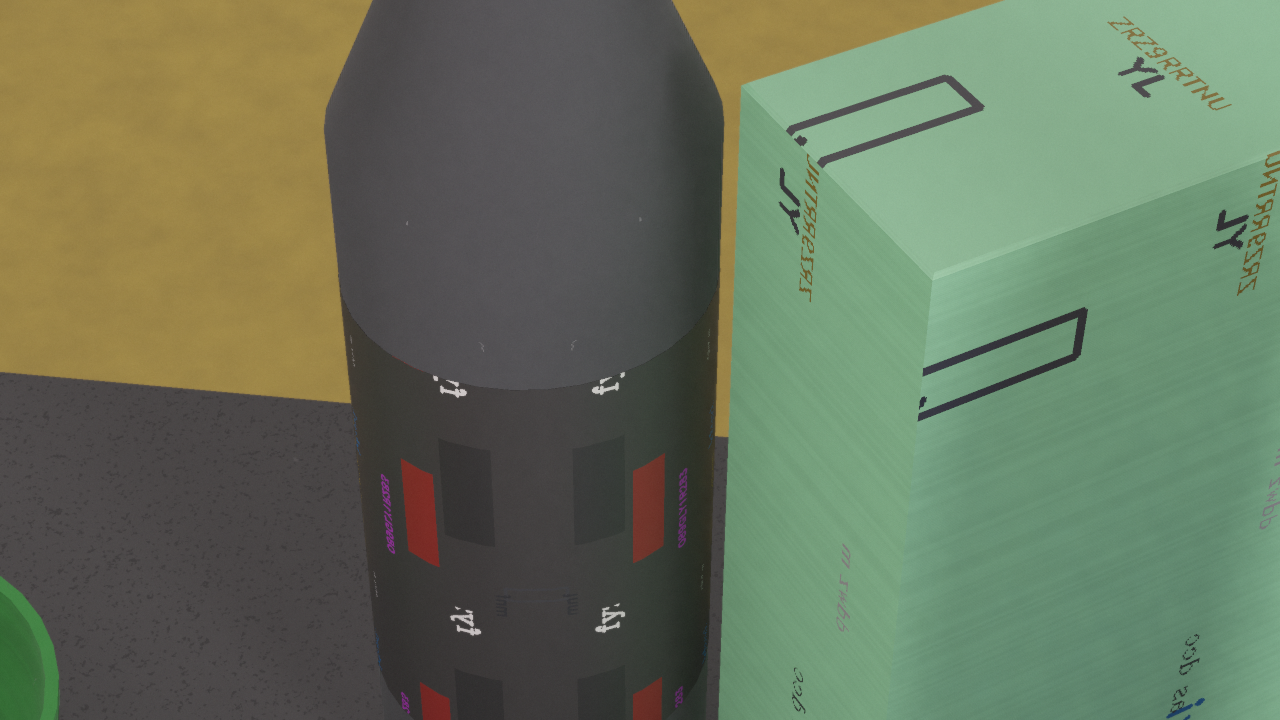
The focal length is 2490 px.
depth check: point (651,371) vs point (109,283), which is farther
Point (109,283)
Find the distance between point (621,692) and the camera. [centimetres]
53 centimetres
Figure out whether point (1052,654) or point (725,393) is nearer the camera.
Point (1052,654)
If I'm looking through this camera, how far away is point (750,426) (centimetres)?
48 centimetres
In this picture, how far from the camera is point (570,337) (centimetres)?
46 centimetres
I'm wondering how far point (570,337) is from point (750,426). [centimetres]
4 centimetres
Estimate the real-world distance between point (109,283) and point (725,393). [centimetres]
55 centimetres
